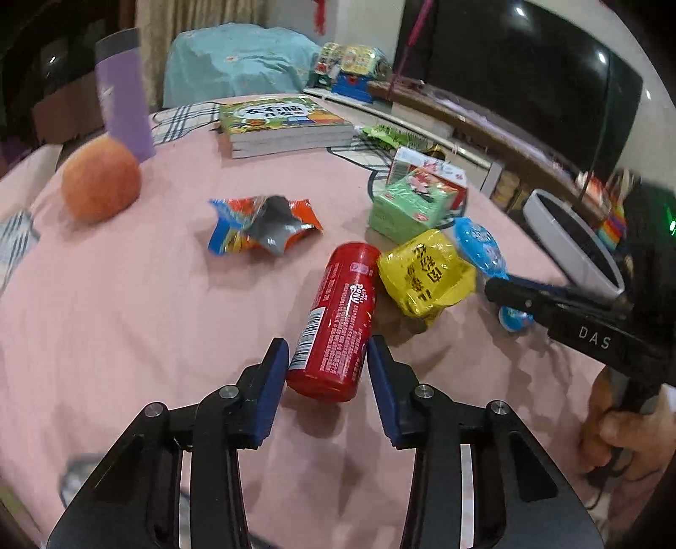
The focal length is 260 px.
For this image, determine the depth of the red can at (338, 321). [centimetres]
The camera is 11.3 cm from the red can at (338, 321).

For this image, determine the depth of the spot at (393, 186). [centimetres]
The camera is 20.4 cm from the spot at (393, 186).

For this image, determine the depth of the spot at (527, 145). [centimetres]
The camera is 78.1 cm from the spot at (527, 145).

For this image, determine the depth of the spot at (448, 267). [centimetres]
The camera is 13.0 cm from the spot at (448, 267).

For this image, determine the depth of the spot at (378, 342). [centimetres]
The camera is 10.8 cm from the spot at (378, 342).

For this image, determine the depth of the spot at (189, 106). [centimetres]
The camera is 39.2 cm from the spot at (189, 106).

